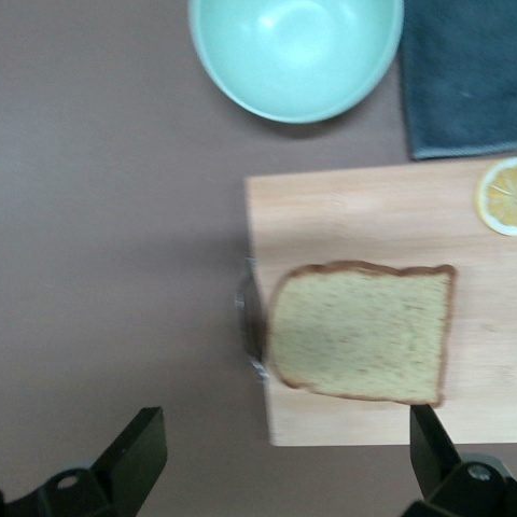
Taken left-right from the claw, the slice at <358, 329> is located 0.046m right.
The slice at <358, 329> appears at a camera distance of 0.329m.
